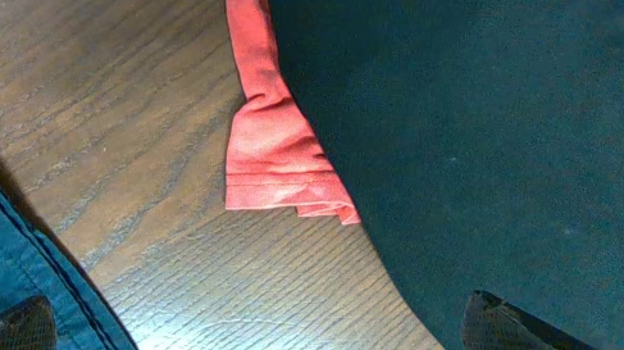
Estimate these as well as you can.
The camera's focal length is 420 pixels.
The side of the gripper that the black garment at pixel (473, 57) is on is the right.
